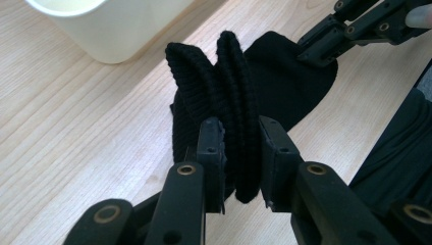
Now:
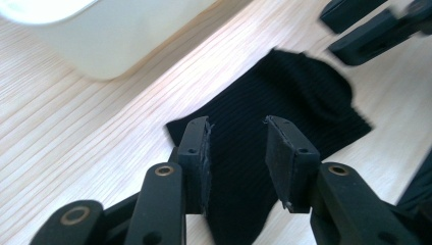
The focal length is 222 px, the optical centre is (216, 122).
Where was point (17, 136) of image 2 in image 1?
[42, 116]
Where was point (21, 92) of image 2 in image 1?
[39, 76]
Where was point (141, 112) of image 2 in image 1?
[150, 91]
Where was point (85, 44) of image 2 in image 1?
[102, 32]
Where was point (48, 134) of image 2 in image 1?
[69, 113]
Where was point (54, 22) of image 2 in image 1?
[82, 15]
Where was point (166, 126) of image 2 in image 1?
[173, 102]
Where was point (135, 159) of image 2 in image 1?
[148, 132]
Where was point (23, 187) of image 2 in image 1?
[54, 159]
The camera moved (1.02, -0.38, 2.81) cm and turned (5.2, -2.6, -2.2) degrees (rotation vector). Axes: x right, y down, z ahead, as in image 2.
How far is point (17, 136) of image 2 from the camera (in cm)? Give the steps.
In image 1: (42, 116)
Lens distortion: small
With the camera's turn undone = (42, 116) rotated by (-5.2, 2.6, 2.2) degrees = (58, 130)
Parallax in x = 58 - 17 = 41 px
Pixels from centre = 58 - 216 = -158 px
Depth = (focal length × move right - pixels from centre × move ahead) / parallax = (222 × 1.02 - (-158) × 2.81) / 41 = (226.44 - (-443.98)) / 41 = 670.42 / 41 = 16.4 cm
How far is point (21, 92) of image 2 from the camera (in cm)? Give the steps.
In image 1: (39, 76)
Lens distortion: small
With the camera's turn undone = (39, 76) rotated by (-5.2, 2.6, 2.2) degrees = (59, 92)
Parallax in x = 59 - 21 = 38 px
Pixels from centre = 59 - 216 = -157 px
Depth = (focal length × move right - pixels from centre × move ahead) / parallax = (222 × 1.02 - (-157) × 2.81) / 38 = (226.44 - (-441.17)) / 38 = 667.61 / 38 = 17.6 cm
